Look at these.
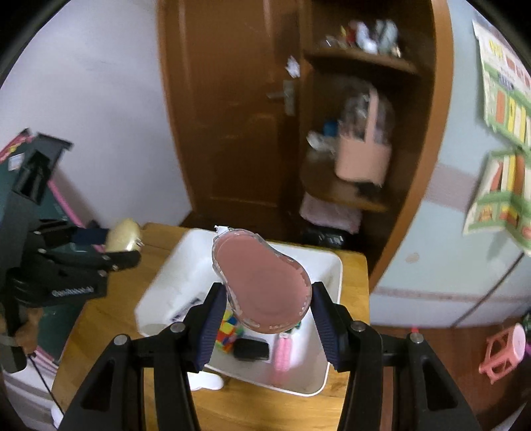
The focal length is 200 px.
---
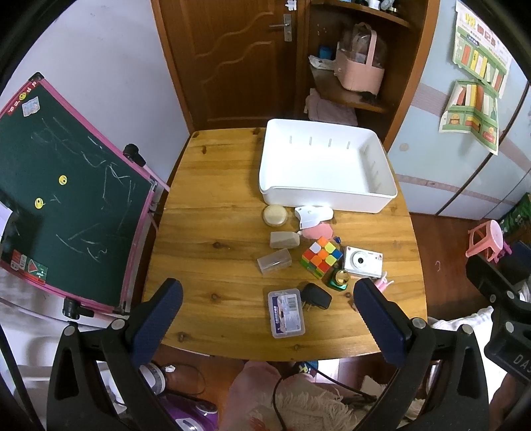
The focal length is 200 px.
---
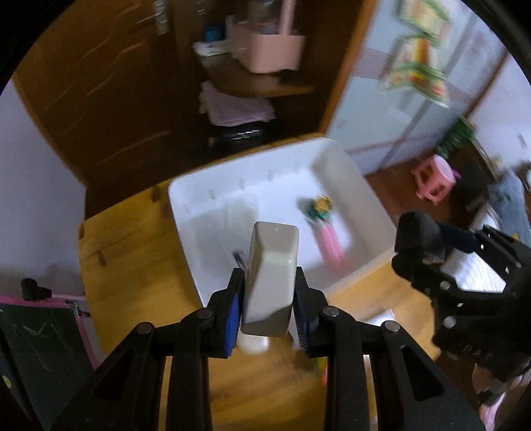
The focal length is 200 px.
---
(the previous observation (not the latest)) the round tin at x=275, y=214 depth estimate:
453 millimetres
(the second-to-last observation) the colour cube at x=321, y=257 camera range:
361 millimetres
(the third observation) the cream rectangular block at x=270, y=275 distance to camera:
88 millimetres
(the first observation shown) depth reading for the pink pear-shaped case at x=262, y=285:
108 millimetres
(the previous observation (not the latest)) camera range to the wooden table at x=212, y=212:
481 millimetres
